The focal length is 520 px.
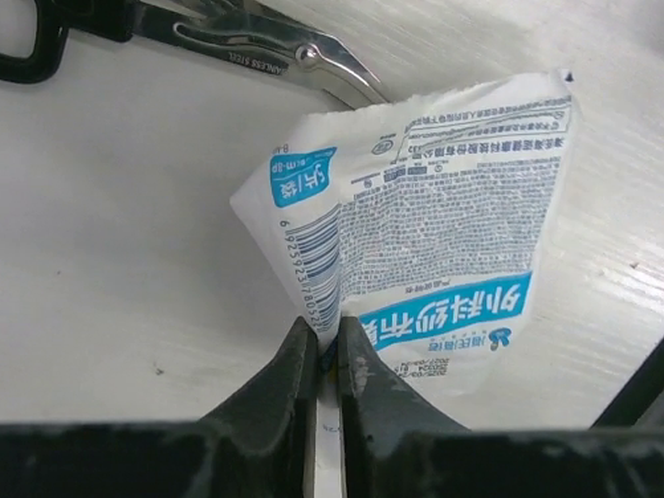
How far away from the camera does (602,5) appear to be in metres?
0.139

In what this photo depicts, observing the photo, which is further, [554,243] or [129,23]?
[554,243]

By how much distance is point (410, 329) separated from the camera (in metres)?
0.152

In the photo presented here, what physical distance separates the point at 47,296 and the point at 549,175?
0.496ft

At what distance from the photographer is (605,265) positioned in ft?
0.584

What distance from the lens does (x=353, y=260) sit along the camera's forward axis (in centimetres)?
13.6

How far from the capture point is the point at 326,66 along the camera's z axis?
13.8cm

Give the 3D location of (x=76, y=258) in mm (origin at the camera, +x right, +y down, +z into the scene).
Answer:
(-77, 3, 155)

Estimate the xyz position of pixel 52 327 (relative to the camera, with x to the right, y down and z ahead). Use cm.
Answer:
(-9.0, 2.5, 16.5)

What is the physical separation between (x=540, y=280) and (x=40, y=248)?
0.160 metres

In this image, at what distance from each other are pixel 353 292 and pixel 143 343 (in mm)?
77

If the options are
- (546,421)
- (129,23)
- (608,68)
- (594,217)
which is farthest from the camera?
(546,421)

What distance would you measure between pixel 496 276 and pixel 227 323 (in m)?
0.087

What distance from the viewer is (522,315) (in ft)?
0.518

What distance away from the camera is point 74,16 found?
124 millimetres

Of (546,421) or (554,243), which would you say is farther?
(546,421)

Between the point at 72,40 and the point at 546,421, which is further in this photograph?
the point at 546,421

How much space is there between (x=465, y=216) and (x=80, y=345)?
0.129 m

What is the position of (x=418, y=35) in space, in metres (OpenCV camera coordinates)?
(0.023, -0.057, 0.138)

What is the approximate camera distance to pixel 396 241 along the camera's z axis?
0.137 metres

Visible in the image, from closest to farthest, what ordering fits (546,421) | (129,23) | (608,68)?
(129,23), (608,68), (546,421)

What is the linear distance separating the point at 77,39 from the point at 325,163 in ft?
0.235

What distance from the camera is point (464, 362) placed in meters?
0.164
